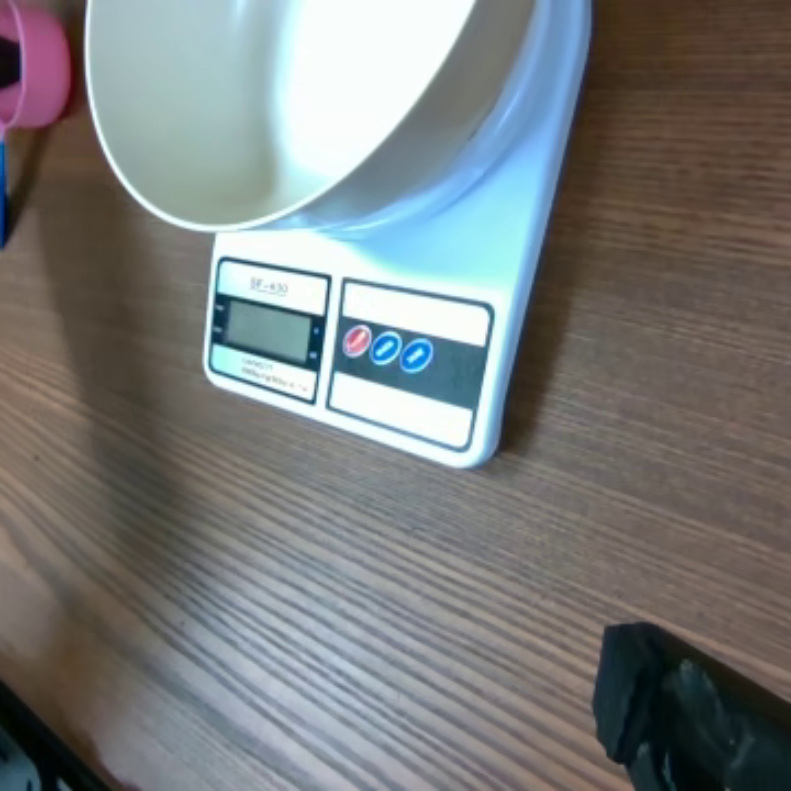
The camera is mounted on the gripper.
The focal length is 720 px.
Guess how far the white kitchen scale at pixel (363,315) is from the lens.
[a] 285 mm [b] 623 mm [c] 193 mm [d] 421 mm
[a] 285 mm
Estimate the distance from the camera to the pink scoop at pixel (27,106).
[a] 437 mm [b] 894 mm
[a] 437 mm
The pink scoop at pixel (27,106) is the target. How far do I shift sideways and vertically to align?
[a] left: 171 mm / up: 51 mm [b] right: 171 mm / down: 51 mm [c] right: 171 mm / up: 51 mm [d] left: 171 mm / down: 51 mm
[a] left: 171 mm / up: 51 mm
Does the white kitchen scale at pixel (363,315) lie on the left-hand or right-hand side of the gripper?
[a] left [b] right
[b] right
